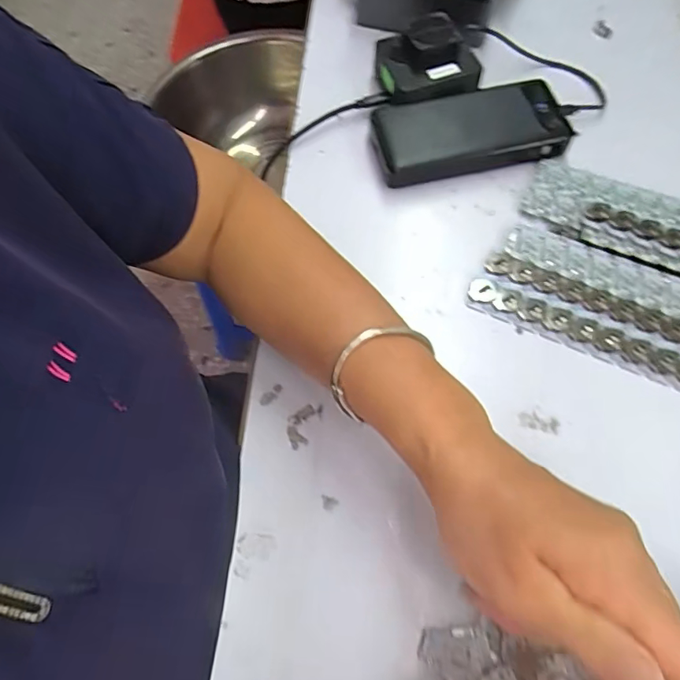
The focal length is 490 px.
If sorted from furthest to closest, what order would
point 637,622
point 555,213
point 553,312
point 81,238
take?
1. point 555,213
2. point 553,312
3. point 81,238
4. point 637,622

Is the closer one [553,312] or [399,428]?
[399,428]

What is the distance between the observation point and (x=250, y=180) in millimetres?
287

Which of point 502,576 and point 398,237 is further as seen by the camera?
point 398,237

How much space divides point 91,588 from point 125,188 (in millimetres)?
173

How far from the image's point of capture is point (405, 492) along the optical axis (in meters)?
0.300

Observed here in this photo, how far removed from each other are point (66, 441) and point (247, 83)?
77.9 centimetres

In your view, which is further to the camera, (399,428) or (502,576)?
(399,428)

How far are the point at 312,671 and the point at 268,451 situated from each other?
12.3 centimetres

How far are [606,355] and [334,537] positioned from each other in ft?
0.717

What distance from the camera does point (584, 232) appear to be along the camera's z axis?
36.8 cm

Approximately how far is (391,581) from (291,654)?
0.219 feet

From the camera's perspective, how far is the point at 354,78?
1.510 ft

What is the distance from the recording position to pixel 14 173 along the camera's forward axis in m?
0.180

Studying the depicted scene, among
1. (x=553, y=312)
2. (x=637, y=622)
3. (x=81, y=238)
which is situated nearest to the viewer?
(x=637, y=622)

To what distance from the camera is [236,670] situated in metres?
0.272

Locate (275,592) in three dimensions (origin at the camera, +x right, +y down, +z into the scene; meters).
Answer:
(-0.037, 0.146, 0.286)

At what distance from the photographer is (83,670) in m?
0.197

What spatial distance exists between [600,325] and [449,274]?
0.365 feet

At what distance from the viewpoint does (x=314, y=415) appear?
0.326m

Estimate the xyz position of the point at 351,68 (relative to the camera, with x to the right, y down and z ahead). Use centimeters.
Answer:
(1.1, -25.9, 46.2)

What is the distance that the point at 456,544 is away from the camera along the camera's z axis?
0.206m

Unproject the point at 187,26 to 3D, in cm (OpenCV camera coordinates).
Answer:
(-34.1, -70.4, 109.4)
